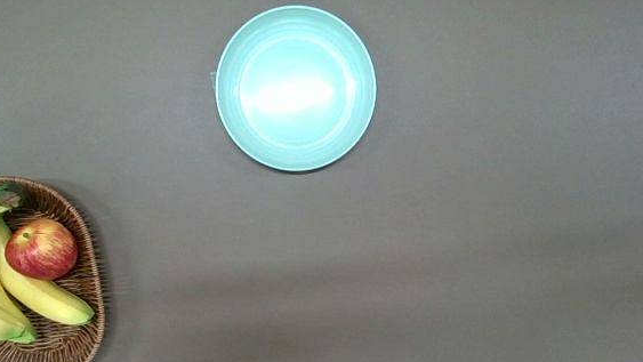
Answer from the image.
Prompt: In camera terms, the target is the mint-green plate at x=296, y=79: what left/right, up/down and forward/back move should the brown woven wicker basket at x=63, y=350 make to get there? I need it in mm.
Response: right 312 mm, up 351 mm, back 37 mm

Prompt: Is the width of the mint-green plate at x=296, y=79 under 400 mm? Answer yes or no.
Response: yes

